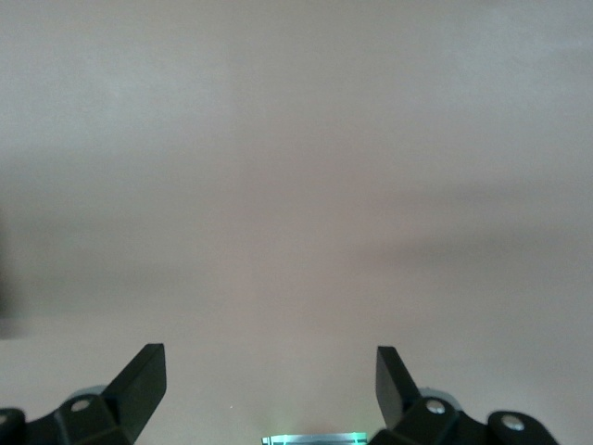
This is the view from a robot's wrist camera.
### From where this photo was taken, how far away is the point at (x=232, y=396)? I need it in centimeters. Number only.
65.0

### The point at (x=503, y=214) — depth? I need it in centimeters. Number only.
54.9

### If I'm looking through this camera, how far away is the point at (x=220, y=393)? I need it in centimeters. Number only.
64.9

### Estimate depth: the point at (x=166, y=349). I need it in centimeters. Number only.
62.6

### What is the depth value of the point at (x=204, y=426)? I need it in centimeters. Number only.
67.0

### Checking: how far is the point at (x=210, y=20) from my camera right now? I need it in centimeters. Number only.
48.5

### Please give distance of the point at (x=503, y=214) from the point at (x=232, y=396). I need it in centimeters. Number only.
55.6

